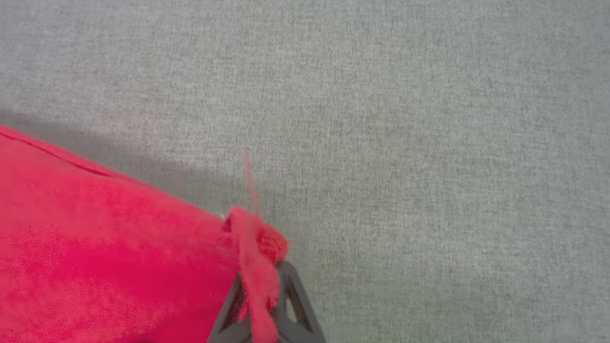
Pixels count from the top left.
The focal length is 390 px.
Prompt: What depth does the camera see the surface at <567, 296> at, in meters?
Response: It's roughly 0.175 meters from the lens.

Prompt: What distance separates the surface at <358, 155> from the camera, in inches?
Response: Around 7.5 inches.

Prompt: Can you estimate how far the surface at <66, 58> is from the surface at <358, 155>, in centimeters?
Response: Around 16.3 centimeters, point to point.

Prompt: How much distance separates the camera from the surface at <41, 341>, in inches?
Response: The camera is 5.1 inches from the surface at <41, 341>.

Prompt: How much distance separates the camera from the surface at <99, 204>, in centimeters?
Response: Roughly 14.2 centimeters.

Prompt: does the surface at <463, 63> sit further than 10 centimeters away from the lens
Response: Yes.

